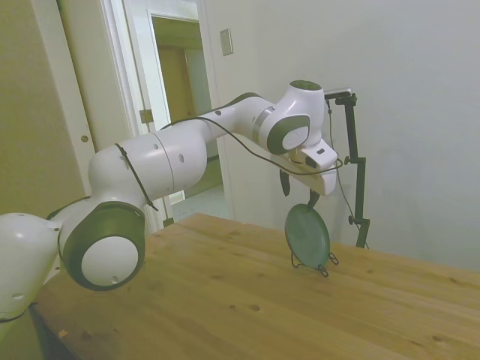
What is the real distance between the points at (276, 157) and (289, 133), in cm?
21.7
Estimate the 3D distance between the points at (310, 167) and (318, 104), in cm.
14.8
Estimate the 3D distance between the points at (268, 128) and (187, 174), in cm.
20.0
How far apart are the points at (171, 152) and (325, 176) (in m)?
0.373
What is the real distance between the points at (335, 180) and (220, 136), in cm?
29.1
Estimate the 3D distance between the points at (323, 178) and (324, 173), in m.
0.011
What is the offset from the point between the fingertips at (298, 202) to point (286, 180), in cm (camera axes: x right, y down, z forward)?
-3.9, -6.2, -1.7
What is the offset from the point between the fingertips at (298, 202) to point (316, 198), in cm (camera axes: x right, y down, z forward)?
3.2, -1.5, -6.7
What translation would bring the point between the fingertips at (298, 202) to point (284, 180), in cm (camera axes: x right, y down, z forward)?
-4.2, -6.2, -1.1
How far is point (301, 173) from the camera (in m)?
0.737
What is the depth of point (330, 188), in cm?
69.5
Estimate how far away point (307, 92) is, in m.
0.590
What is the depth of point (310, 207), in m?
0.785
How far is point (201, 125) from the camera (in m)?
0.561
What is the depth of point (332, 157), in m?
0.665
